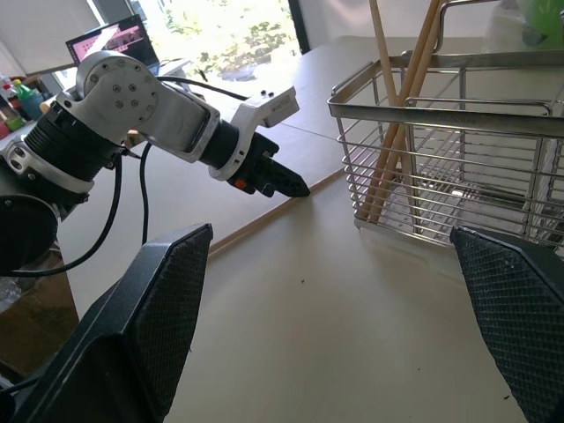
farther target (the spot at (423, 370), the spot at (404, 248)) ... The spot at (404, 248)
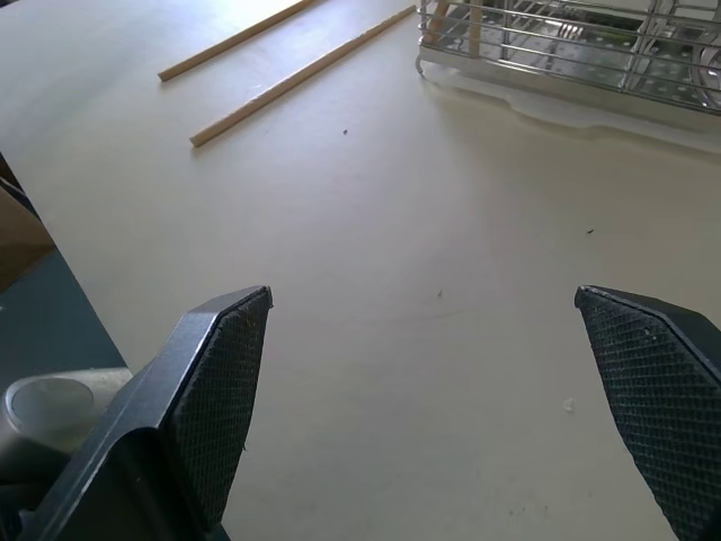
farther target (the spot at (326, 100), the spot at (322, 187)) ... The spot at (326, 100)
